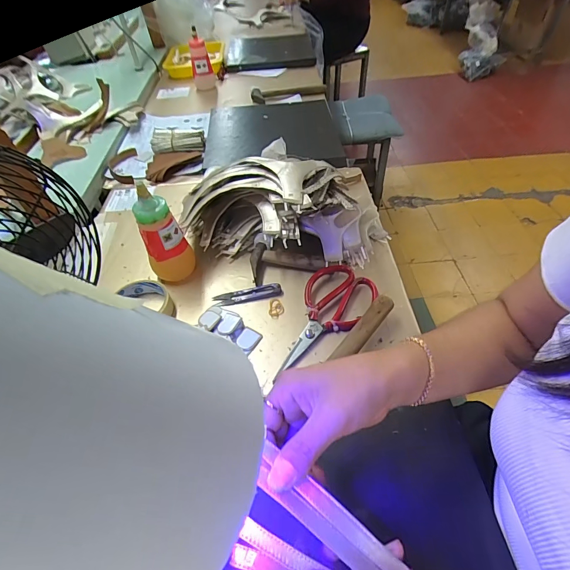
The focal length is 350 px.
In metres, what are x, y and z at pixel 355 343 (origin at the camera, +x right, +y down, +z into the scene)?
(0.084, 0.069, 0.415)

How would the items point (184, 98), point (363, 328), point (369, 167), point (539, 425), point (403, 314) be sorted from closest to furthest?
point (539, 425) → point (363, 328) → point (403, 314) → point (184, 98) → point (369, 167)

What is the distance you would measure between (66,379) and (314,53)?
69.32 inches

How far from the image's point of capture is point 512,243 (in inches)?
61.26

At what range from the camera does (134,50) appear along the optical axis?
3.606 ft

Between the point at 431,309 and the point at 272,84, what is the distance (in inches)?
37.50

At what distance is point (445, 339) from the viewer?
0.318 meters

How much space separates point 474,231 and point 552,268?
60.53 inches

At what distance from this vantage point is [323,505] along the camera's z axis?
0.736 ft

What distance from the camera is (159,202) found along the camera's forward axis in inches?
18.33

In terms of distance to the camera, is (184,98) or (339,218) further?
(184,98)

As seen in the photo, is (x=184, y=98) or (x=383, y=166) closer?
(x=184, y=98)

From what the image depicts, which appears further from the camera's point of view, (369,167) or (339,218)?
(369,167)

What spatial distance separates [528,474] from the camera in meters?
0.218

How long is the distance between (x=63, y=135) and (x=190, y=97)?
0.386 meters

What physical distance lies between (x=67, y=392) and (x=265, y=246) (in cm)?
50.1

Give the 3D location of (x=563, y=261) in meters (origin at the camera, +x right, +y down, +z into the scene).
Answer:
(0.206, -0.018, 0.260)

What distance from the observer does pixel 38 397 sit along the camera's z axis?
0.059 meters

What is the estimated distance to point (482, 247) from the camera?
1.551 m

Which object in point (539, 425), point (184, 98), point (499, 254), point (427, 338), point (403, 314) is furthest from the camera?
point (499, 254)

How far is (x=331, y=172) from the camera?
54.9 centimetres

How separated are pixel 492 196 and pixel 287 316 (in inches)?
68.41

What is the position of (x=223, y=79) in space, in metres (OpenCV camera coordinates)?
(-0.191, -0.640, 1.093)
